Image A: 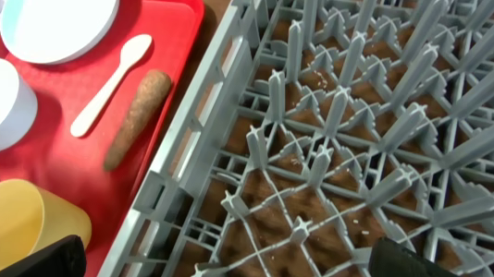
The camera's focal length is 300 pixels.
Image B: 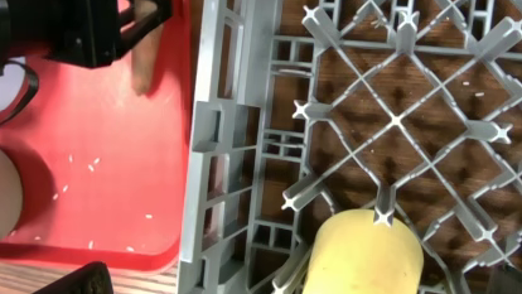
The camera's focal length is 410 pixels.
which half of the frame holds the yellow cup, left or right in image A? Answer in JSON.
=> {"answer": "left"}
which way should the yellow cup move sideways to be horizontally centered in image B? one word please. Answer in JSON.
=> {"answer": "left"}
